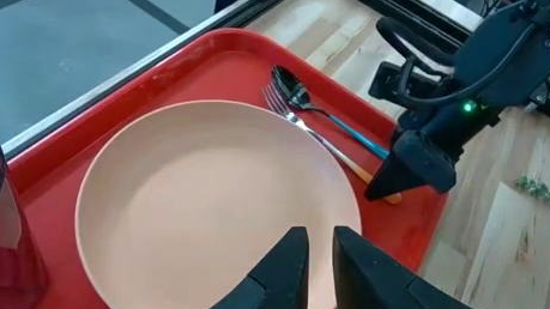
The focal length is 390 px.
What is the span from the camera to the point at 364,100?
537 millimetres

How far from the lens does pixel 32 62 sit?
1513 mm

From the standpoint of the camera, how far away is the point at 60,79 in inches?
58.89

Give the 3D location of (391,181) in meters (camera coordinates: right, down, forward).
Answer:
(0.119, 0.028, 0.391)

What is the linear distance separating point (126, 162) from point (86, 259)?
0.102 m

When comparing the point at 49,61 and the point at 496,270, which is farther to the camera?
the point at 49,61

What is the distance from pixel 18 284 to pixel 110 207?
0.100 meters

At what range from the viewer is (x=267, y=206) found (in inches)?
15.40

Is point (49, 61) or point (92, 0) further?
point (92, 0)

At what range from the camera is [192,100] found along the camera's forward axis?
45.8cm

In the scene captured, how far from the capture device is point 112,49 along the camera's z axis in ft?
5.401

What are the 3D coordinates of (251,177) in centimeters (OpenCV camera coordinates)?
(-2.5, 2.5, 40.7)

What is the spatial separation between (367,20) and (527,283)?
1.496ft

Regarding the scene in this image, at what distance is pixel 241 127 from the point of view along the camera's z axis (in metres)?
0.425

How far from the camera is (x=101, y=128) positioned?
39.8 cm

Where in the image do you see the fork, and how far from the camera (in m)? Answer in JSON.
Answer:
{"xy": [362, 174], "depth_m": 0.447}

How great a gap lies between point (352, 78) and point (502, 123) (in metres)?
0.244

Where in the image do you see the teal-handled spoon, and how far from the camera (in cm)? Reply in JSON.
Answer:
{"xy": [289, 85], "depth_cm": 48.2}
